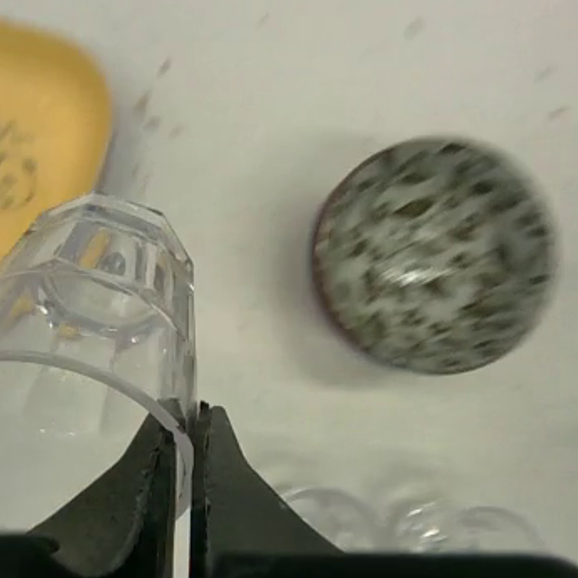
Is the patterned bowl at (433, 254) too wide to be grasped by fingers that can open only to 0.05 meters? yes
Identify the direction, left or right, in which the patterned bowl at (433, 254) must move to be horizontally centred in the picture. left
